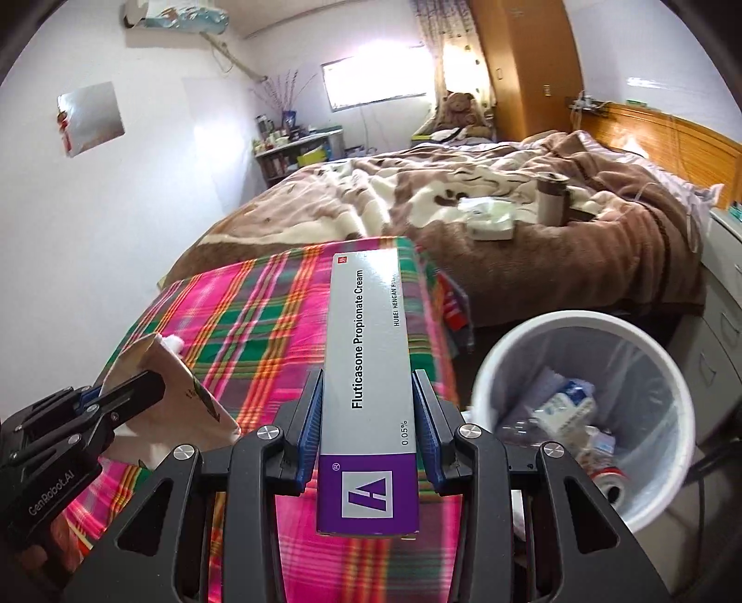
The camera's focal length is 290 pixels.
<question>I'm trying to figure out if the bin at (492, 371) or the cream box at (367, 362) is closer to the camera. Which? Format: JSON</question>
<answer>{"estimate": "cream box"}</answer>
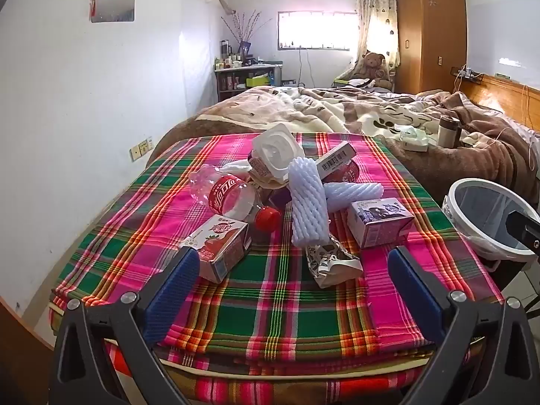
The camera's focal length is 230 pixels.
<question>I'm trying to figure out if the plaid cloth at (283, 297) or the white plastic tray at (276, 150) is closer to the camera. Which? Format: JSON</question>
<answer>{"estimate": "plaid cloth"}</answer>
